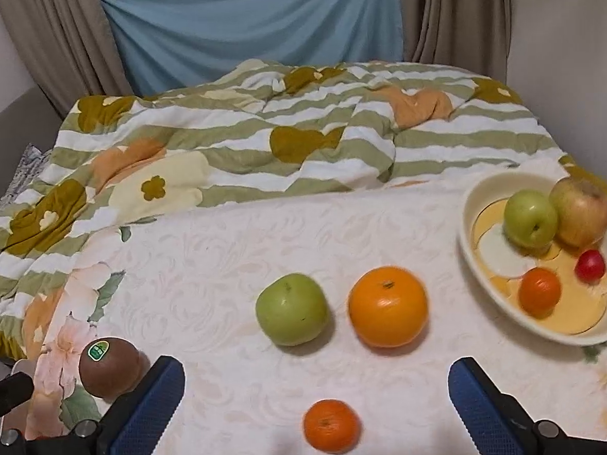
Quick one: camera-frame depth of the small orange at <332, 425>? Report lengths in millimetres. 176 mm
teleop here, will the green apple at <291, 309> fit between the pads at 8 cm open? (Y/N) Y
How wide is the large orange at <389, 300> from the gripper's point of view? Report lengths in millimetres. 55 mm
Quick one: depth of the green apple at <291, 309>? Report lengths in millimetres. 211 mm
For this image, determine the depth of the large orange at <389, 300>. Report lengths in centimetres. 20.1 cm
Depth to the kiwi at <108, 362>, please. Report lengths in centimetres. 20.9 cm
